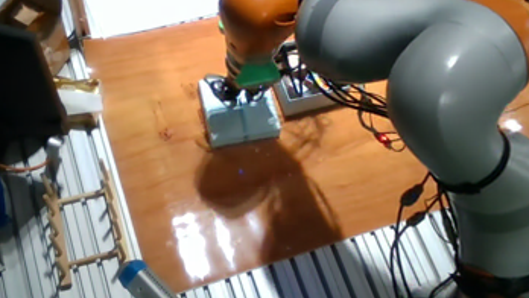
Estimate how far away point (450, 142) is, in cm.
79.0
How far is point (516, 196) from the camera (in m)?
0.864
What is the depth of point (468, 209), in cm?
89.6
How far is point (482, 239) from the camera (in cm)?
91.4
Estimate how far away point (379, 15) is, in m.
0.898
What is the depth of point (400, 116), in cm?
79.8
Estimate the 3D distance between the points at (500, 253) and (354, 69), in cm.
30.9
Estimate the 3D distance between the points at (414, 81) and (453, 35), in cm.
7.3
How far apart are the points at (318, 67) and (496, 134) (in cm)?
26.3
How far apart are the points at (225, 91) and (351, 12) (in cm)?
53.7
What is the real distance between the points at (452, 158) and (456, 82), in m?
0.096
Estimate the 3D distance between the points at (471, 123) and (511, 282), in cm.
26.1
